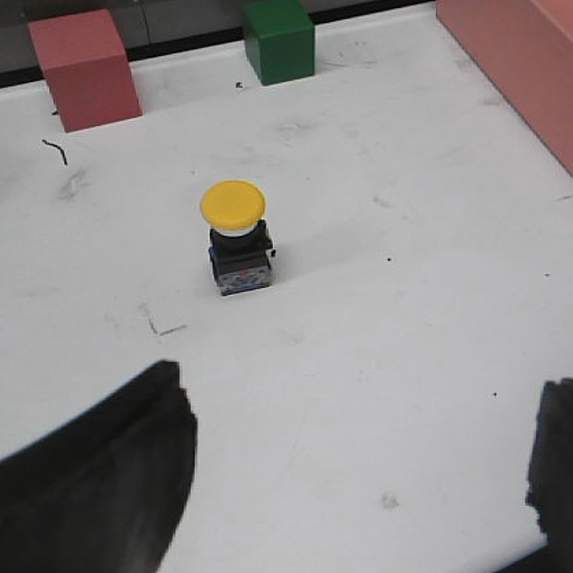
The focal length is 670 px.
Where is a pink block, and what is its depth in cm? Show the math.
Location: (80, 50)
Opposite edges: (46, 80), (126, 57)
Size in pixels = √((126 - 46)² + (80 - 57)²) = 83 px
Physical size ≈ 5.7 cm
Depth = focal length × physical size / size in pixels = 670 × 5.7 / 83 = 46.0 cm
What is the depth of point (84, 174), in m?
0.500
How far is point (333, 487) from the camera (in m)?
0.372
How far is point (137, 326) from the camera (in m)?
0.425
